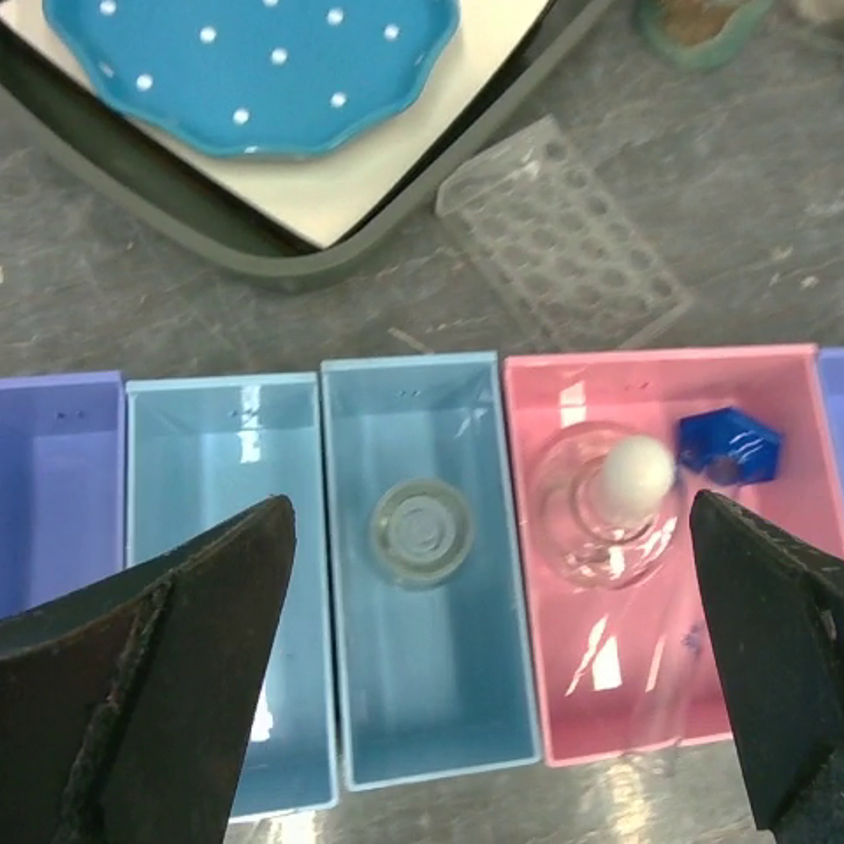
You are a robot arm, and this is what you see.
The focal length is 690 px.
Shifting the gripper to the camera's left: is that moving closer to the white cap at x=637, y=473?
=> no
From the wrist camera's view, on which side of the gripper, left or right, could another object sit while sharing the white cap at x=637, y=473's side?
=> right
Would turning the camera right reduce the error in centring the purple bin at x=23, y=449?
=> no
